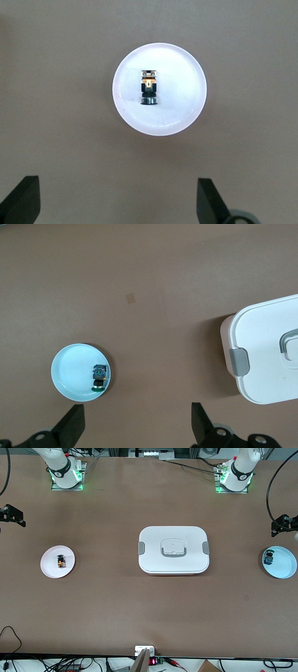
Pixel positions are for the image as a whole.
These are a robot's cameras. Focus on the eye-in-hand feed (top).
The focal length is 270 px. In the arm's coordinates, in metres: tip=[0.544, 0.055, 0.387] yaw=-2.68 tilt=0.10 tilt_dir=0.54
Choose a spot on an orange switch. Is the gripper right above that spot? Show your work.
Orange switch: pixel (149, 88)
Spot straight below the gripper: (149, 94)
Offset right in the image ~ 0.000 m
Offset up in the image ~ 0.013 m
Image right, in the arm's axes = (cos(yaw), sin(yaw)) = (cos(-2.68), sin(-2.68)) = (-0.895, -0.445)
Image up, in the arm's axes = (-sin(yaw), cos(yaw)) = (0.445, -0.895)
Move = offset right * image right + offset up * image up = 0.000 * (-0.895, -0.445) + 0.013 * (0.445, -0.895) = (0.006, -0.012) m
Goal = tip + move = (0.544, 0.055) + (0.006, -0.012) = (0.550, 0.043) m
Length of the move = sqrt(0.006**2 + (-0.012)**2) = 0.013 m
Lined up (within 0.02 m)? 0.013 < 0.02, so yes
